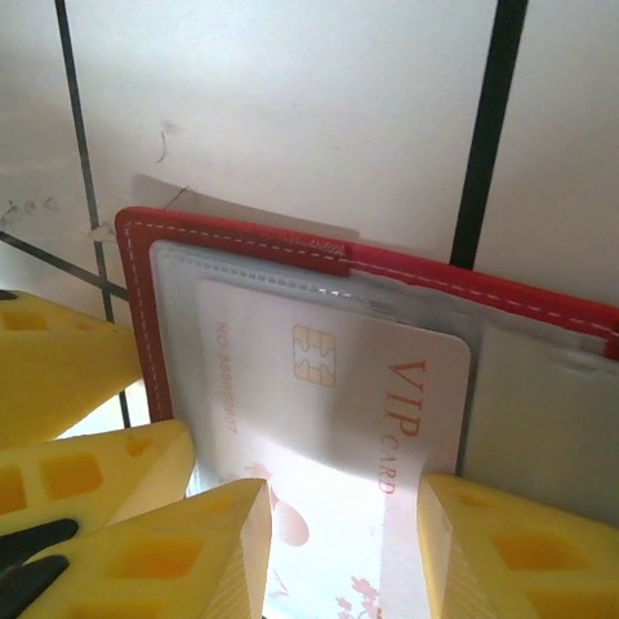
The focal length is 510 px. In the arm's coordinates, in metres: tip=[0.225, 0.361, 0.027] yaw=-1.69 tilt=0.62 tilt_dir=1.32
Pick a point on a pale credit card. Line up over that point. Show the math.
Pale credit card: at (335, 405)
Where the gripper would land: (364, 482)
Offset right in the image: about -0.007 m
Offset up in the image: about 0.015 m
Image right, in the arm's axes = (cos(yaw), sin(yaw)) = (cos(-1.69), sin(-1.69)) = (-0.119, -0.993)
Image up, in the arm's axes = (-sin(yaw), cos(yaw)) = (0.993, -0.119)
Move = offset right * image right + offset up * image up = -0.007 * (-0.119, -0.993) + 0.015 * (0.993, -0.119) = (0.016, 0.005) m
Target = tip + move = (0.225, 0.361) + (0.016, 0.005) = (0.241, 0.366) m
Length of the move = sqrt(0.016^2 + 0.005^2) = 0.017 m
Lined up already (within 0.02 m)? 0.017 < 0.02, so yes
